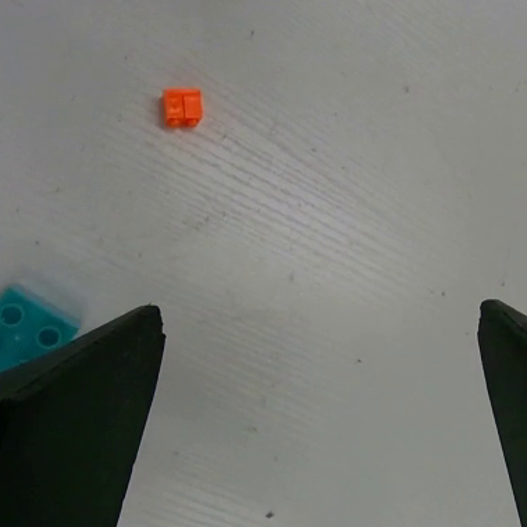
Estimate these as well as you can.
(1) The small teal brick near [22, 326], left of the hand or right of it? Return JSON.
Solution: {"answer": "left"}
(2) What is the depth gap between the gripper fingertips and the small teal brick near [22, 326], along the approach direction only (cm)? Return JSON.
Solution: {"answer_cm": 3.2}
